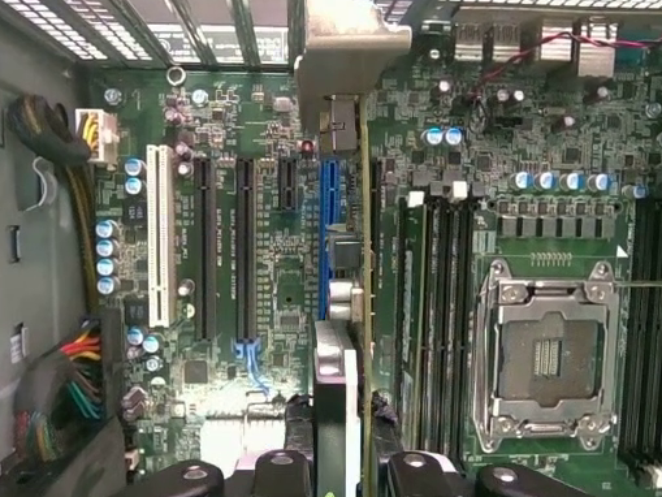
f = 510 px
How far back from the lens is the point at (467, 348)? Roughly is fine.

27 cm

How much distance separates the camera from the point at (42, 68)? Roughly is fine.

21 cm

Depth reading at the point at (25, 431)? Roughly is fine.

18 cm

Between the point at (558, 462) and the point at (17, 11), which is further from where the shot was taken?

the point at (558, 462)

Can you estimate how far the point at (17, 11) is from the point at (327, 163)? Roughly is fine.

14 cm

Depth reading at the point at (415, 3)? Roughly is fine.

17 cm

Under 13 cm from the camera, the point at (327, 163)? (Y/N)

N

